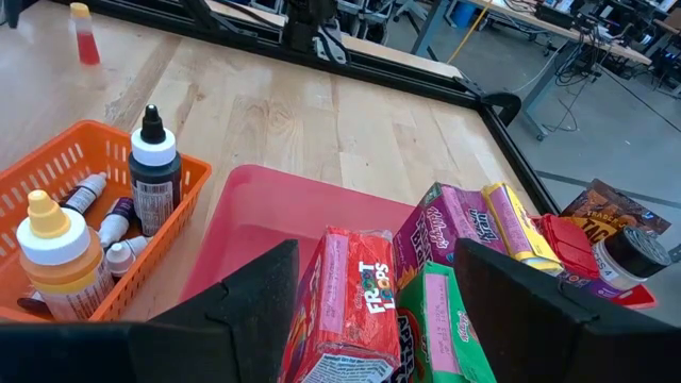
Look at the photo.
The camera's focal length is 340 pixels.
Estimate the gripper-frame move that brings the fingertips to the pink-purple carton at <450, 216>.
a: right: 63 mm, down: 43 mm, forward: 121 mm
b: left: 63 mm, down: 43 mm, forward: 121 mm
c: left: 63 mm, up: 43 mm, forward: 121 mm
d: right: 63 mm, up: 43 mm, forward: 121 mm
a
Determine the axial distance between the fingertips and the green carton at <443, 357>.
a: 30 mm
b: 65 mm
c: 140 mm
a
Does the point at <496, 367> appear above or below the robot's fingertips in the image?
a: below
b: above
a
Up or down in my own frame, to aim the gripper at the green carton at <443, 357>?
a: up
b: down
b
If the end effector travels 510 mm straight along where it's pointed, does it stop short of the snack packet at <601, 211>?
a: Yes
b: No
b
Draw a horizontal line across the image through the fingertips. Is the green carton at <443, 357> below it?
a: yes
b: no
a
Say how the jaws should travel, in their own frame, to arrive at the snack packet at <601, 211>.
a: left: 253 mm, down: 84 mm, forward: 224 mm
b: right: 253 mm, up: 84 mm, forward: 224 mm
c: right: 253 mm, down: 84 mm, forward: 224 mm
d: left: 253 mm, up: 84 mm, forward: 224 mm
c
